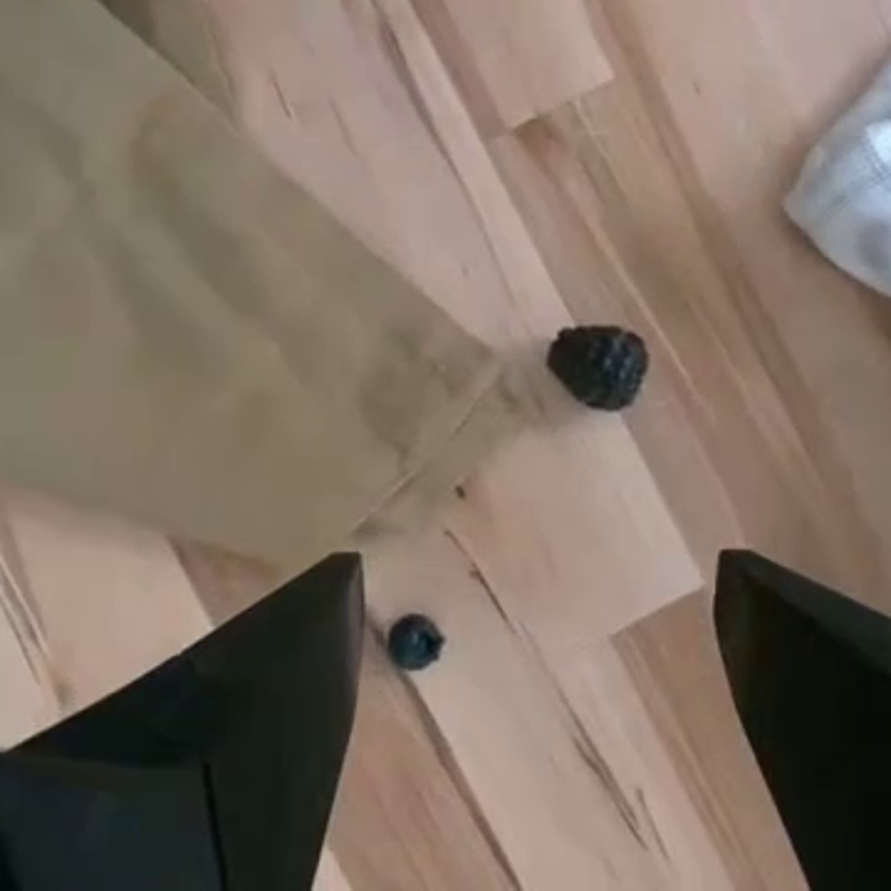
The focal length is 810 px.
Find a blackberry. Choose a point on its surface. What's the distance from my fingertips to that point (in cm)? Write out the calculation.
Where the fingertips would meet: at (552, 584), depth ~ 10.9 cm
Blackberry: at (600, 370), depth ~ 21.5 cm
Forward = object depth - fingertip depth = 21.5 - 10.9 = 10.6 cm
Right of the fingertips ~ 2.3 cm
Down from the fingertips ~ -3.9 cm
Distance = sqrt(forward**2 + right**2 + down**2) = sqrt(10.6**2 + 2.3**2 + (-3.9)**2) = 11.5 cm
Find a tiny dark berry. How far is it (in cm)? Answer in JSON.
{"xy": [414, 647], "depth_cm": 22.3}
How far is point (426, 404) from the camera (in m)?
0.23
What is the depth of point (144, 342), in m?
0.22
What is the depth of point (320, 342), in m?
0.23
